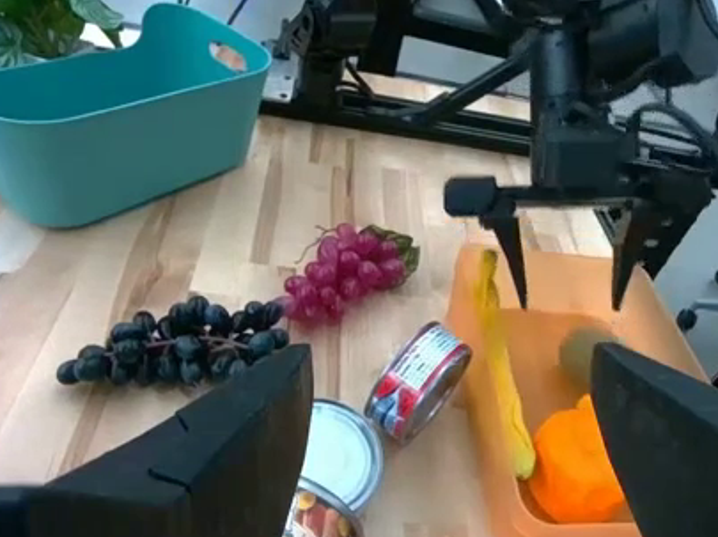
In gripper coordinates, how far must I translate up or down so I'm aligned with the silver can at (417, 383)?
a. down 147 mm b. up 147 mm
a. down 147 mm
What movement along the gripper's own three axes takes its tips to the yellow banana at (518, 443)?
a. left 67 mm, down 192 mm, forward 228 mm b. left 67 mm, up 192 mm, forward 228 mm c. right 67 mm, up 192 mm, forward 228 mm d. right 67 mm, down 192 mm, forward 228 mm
d. right 67 mm, down 192 mm, forward 228 mm
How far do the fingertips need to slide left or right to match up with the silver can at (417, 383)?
Left 2 mm
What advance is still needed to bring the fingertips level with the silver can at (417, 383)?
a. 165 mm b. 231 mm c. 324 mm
b. 231 mm
